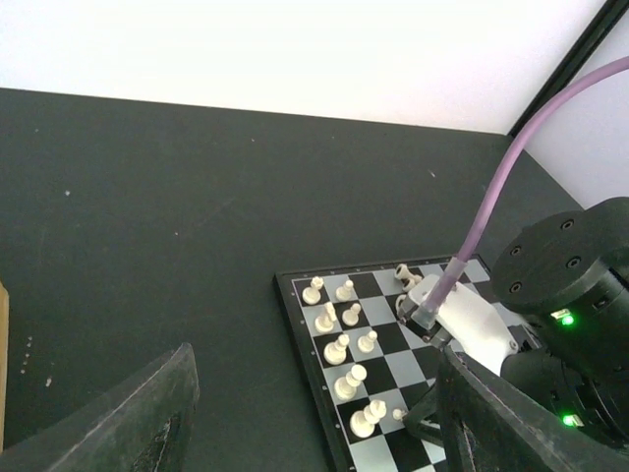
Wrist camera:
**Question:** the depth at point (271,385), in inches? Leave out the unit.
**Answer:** 12.8

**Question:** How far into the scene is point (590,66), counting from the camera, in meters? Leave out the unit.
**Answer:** 0.747

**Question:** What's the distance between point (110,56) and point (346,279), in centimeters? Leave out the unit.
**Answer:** 45.0

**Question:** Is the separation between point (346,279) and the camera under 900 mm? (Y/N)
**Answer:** Y

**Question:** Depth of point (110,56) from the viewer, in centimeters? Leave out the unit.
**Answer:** 52.8

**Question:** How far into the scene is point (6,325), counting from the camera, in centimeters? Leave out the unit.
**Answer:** 29.7

